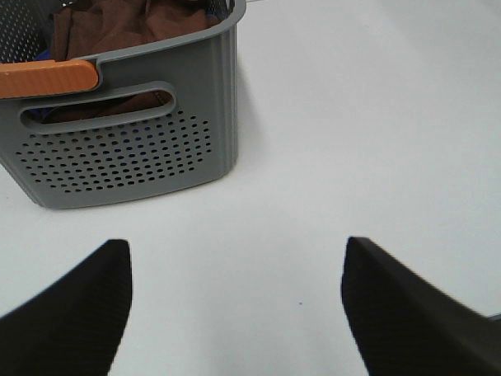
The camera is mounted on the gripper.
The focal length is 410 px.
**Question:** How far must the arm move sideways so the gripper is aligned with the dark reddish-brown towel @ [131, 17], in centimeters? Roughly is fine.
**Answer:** 11 left

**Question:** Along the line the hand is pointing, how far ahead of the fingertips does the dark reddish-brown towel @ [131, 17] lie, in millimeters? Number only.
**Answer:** 397

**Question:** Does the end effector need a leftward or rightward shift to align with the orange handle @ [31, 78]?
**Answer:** left

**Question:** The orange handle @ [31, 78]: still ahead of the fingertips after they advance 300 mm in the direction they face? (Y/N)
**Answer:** N

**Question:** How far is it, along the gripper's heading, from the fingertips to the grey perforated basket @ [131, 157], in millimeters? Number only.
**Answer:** 253

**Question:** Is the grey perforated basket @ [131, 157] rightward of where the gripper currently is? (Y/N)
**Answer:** N

